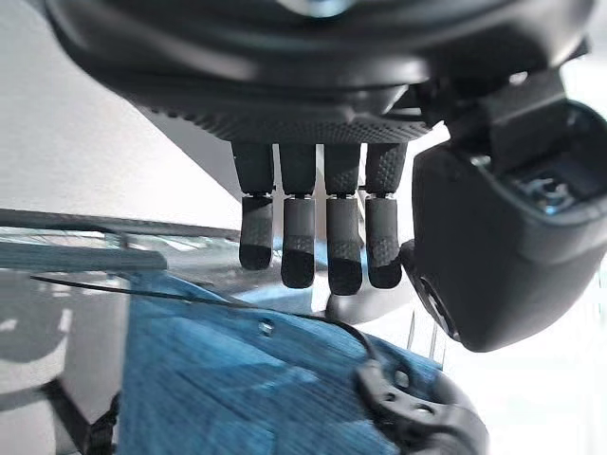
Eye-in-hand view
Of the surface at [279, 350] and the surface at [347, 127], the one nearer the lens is the surface at [347, 127].
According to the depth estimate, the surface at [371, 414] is 19.3 centimeters from the camera.
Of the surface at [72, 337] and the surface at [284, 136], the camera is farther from the surface at [72, 337].
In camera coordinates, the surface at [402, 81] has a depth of 5.1 centimeters.
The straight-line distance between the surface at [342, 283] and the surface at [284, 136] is 8.6 centimeters.
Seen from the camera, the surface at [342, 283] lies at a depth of 14.2 centimeters.
